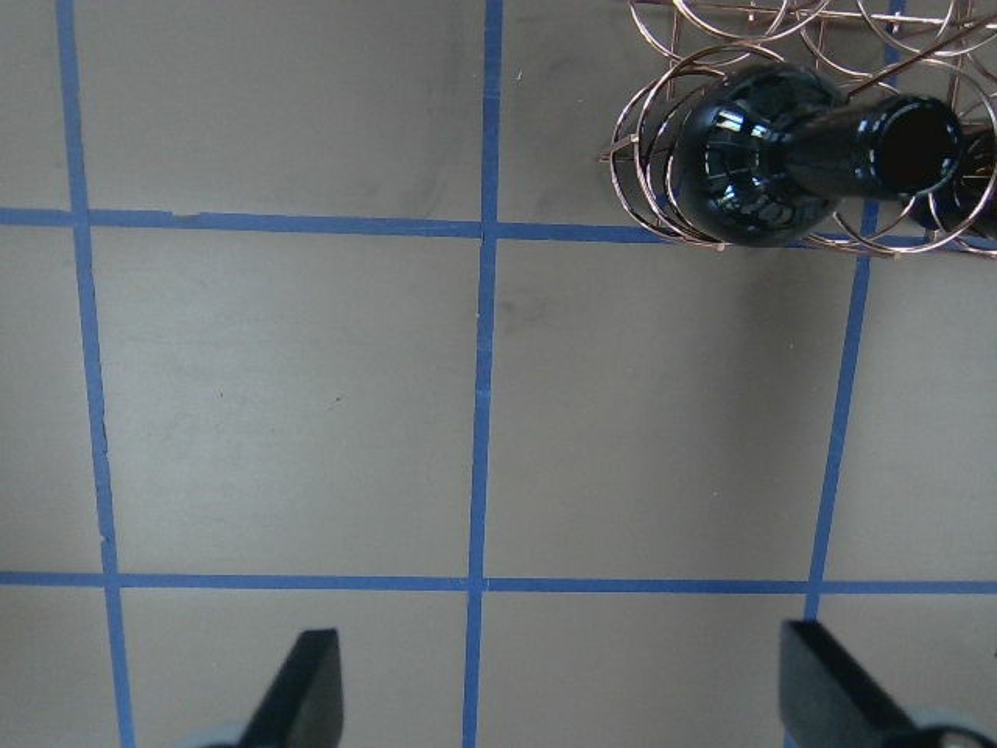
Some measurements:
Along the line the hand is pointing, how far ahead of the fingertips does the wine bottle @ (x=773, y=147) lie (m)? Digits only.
0.109
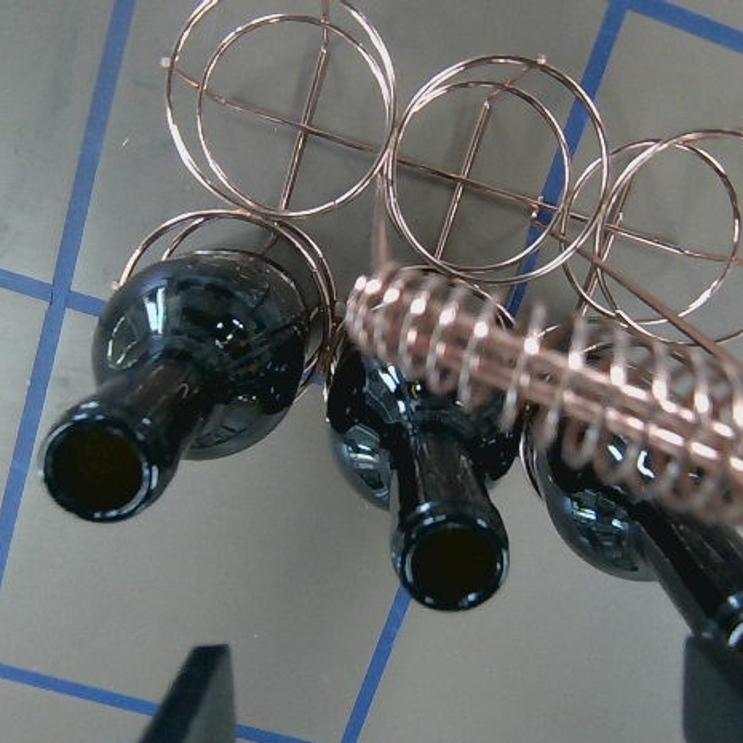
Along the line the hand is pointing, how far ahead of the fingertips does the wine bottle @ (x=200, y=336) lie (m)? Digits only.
0.071
